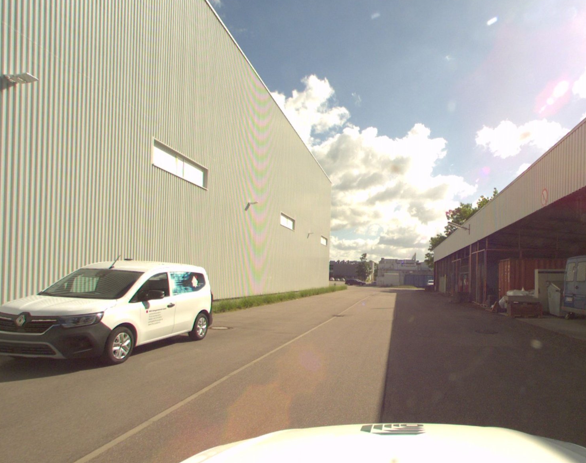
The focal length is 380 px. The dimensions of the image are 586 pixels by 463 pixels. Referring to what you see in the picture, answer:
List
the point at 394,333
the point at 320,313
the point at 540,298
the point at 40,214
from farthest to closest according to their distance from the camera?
the point at 320,313
the point at 540,298
the point at 40,214
the point at 394,333

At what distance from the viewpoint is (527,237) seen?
1108 inches

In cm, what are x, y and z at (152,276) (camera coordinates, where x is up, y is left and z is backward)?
(-92, 265, -843)

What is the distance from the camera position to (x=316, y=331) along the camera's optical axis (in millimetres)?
11613

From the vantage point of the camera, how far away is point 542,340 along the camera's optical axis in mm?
8200

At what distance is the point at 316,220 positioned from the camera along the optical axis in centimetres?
4514

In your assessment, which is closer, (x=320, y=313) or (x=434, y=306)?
(x=320, y=313)

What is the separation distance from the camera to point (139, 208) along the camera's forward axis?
16.0 meters

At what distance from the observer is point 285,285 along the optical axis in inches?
1306

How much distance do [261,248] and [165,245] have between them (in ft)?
36.0

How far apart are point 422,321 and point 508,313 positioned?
14.0 feet

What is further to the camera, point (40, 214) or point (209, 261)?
point (209, 261)

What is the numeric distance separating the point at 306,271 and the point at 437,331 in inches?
1198

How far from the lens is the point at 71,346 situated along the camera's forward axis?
22.0 feet

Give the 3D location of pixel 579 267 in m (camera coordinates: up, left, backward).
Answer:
(-1.11, -9.86, -11.44)

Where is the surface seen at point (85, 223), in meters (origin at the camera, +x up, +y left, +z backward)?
(0.12, 6.03, -13.73)

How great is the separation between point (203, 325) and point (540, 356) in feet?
25.2

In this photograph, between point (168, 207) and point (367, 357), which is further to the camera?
point (168, 207)

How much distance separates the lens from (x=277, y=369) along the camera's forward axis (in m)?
6.65

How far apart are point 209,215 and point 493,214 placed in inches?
562

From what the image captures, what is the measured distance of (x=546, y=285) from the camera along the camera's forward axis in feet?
46.5

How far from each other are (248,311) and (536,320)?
11.8 m

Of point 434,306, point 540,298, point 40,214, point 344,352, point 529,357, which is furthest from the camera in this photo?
point 434,306
